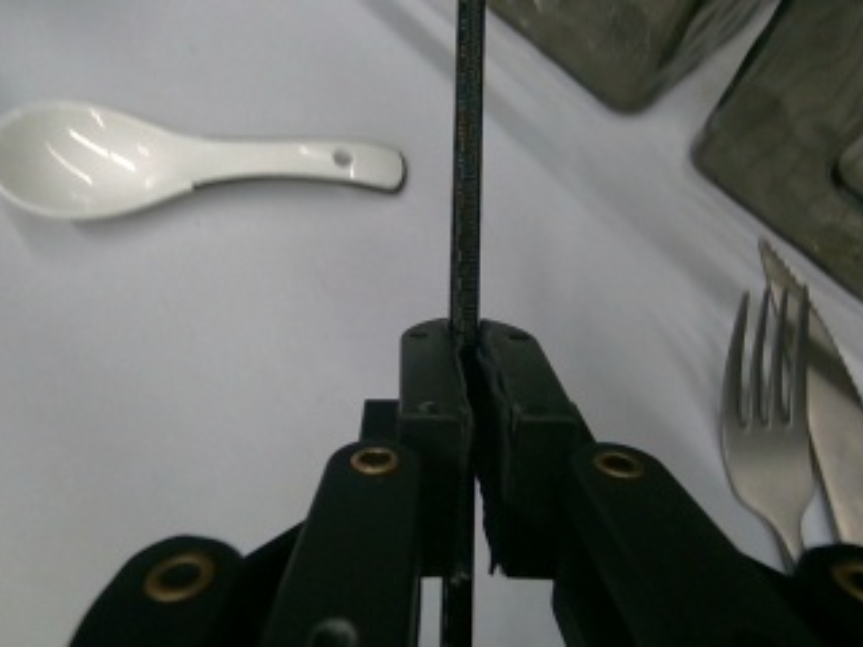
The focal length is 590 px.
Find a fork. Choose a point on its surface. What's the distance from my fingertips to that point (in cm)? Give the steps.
Where the fingertips would meet: pixel (450, 358), depth ≈ 11.2 cm
Fork: pixel (767, 456), depth ≈ 15.9 cm
Forward = object depth − fingertip depth = 15.9 − 11.2 = 4.7 cm
Right of the fingertips ≈ 9.0 cm
Down from the fingertips ≈ 3.0 cm
Distance = √(forward² + right² + down²) = √(4.7² + 9.0² + 3.0²) = 10.6 cm
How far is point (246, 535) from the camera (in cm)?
16.7
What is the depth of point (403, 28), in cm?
21.4
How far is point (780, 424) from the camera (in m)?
0.161
